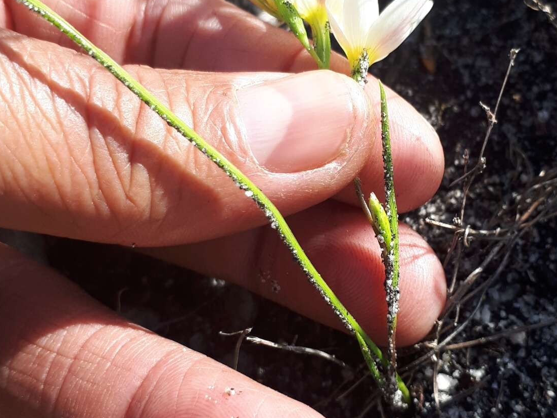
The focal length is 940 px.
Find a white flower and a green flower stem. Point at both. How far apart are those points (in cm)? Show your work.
White flower: pixel (367, 16), depth ~ 12.2 cm
Green flower stem: pixel (394, 235), depth ~ 12.3 cm
Offset in the image plane ~ 2.9 cm
Depth offset = 12.3 - 12.2 = 0.1 cm
Straight-line distance = sqrt(offset in the image plane**2 + depth offset**2) = sqrt(2.9**2 + 0.1**2) = 2.9 cm
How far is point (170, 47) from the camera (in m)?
0.155
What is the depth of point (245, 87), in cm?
12.1
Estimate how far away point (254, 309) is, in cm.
14.8
